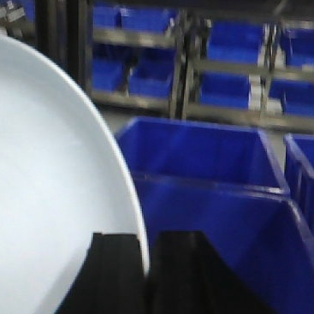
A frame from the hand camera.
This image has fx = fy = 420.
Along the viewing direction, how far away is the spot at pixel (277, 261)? about 60.2 centimetres
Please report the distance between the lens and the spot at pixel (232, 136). about 104.9 centimetres
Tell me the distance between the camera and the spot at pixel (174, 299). about 9.2 centimetres
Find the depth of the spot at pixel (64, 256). about 15.3 centimetres
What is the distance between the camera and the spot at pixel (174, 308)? about 9.0 centimetres
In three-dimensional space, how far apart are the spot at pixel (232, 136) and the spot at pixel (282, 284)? about 53.2 centimetres
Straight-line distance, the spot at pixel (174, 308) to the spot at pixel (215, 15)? about 97.2 centimetres
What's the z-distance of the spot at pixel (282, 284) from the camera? about 56.4 centimetres
